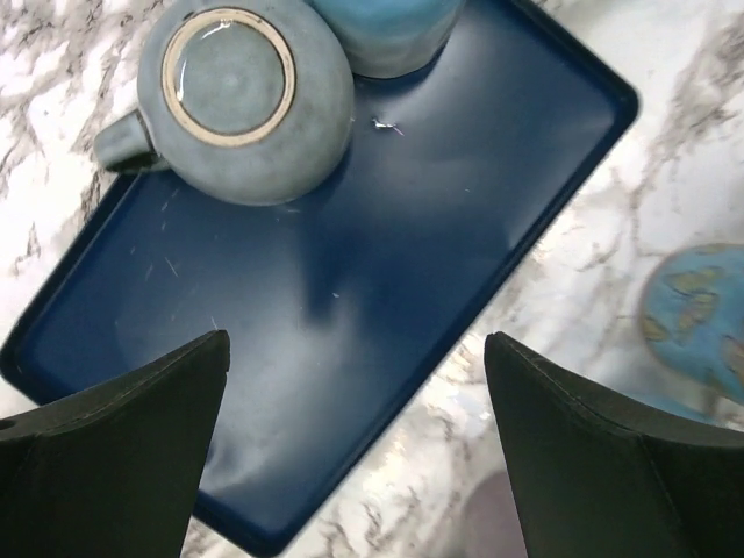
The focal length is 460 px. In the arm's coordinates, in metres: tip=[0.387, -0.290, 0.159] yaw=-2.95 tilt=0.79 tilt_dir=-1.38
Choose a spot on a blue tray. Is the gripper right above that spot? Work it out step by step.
Blue tray: at (342, 290)
Going straight down, the gripper lands at: (364, 297)
Error right in the picture ≈ -0.014 m
Error up in the picture ≈ 0.005 m
Picture right, in the arm's axes = (cos(yaw), sin(yaw)) = (cos(-2.95), sin(-2.95)) = (-0.982, -0.190)
Picture up, in the arm's axes = (-sin(yaw), cos(yaw)) = (0.190, -0.982)
Move = error right × picture right + error up × picture up = -0.014 × (-0.982, -0.190) + 0.005 × (0.190, -0.982) = (0.015, -0.002) m
Goal = tip + move = (0.387, -0.290) + (0.015, -0.002) = (0.402, -0.292) m
Length of the move = √(0.015² + (-0.002)²) = 0.015 m
Lined up (within 0.02 m)? 0.015 < 0.02, so yes
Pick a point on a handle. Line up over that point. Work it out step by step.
Handle: at (122, 145)
Going straight down, the gripper lands at: (364, 297)
Error right in the picture ≈ -0.106 m
Error up in the picture ≈ 0.077 m
Picture right, in the arm's axes = (cos(yaw), sin(yaw)) = (cos(-2.95), sin(-2.95)) = (-0.982, -0.190)
Picture up, in the arm's axes = (-sin(yaw), cos(yaw)) = (0.190, -0.982)
Move = error right × picture right + error up × picture up = -0.106 × (-0.982, -0.190) + 0.077 × (0.190, -0.982) = (0.119, -0.055) m
Goal = tip + move = (0.387, -0.290) + (0.119, -0.055) = (0.506, -0.345) m
Length of the move = √(0.119² + (-0.055)²) = 0.131 m
Lined up to begin with (within 0.02 m)? 0.131 ≥ 0.02, so no
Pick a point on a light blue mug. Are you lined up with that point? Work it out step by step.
Light blue mug: at (391, 37)
Going straight down, the gripper lands at: (364, 297)
Error right in the picture ≈ 0.013 m
Error up in the picture ≈ 0.127 m
Picture right, in the arm's axes = (cos(yaw), sin(yaw)) = (cos(-2.95), sin(-2.95)) = (-0.982, -0.190)
Picture up, in the arm's axes = (-sin(yaw), cos(yaw)) = (0.190, -0.982)
Move = error right × picture right + error up × picture up = 0.013 × (-0.982, -0.190) + 0.127 × (0.190, -0.982) = (0.011, -0.127) m
Goal = tip + move = (0.387, -0.290) + (0.011, -0.127) = (0.398, -0.417) m
Length of the move = √(0.011² + (-0.127)²) = 0.127 m
Lined up (within 0.02 m)? 0.127 ≥ 0.02, so no
